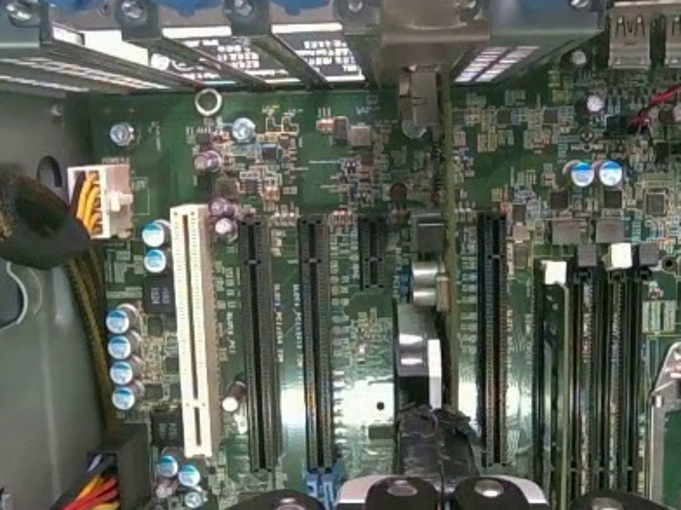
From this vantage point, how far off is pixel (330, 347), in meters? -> about 0.244 m
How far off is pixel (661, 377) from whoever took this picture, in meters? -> about 0.235 m
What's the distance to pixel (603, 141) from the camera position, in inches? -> about 8.9 in
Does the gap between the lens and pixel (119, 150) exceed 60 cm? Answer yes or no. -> no
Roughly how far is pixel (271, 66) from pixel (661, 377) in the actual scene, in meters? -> about 0.170 m
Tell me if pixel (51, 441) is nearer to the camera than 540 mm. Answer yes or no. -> yes
